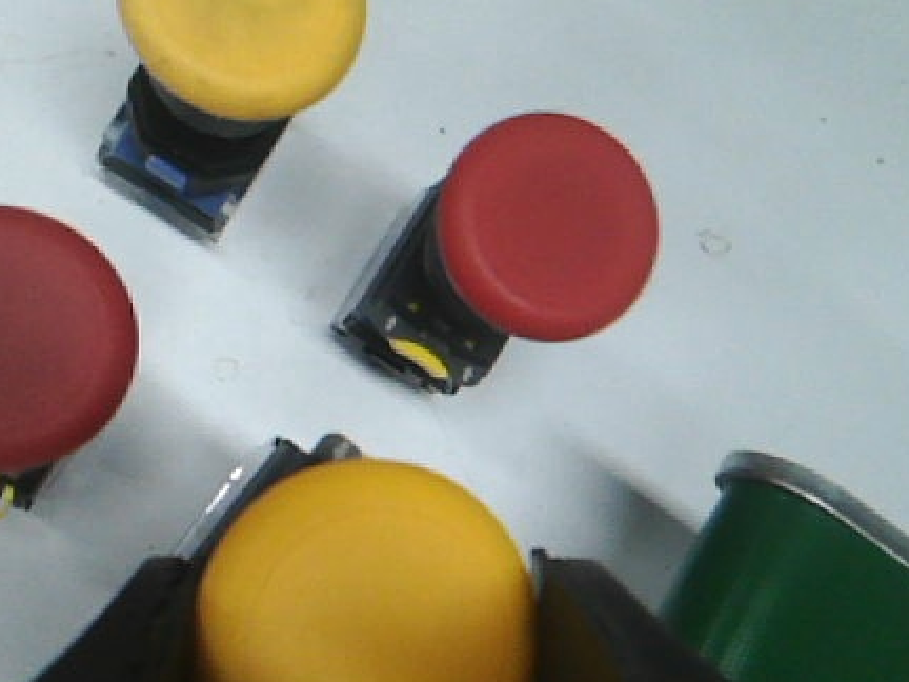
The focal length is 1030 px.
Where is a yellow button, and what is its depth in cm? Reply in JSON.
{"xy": [247, 22], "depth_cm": 15.7}
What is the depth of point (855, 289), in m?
0.27
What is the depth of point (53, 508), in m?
0.21
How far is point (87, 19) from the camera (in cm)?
22.6
